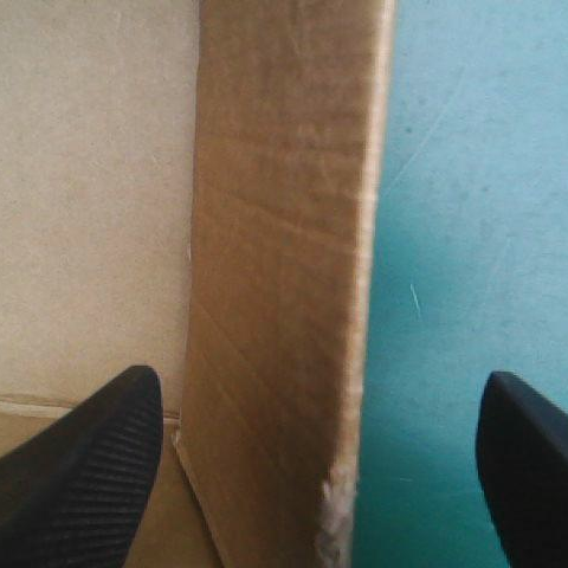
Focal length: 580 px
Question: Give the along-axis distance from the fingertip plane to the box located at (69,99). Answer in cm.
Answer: 9.2 cm

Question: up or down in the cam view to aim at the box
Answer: up

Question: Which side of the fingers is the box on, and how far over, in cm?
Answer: 8.0 cm left

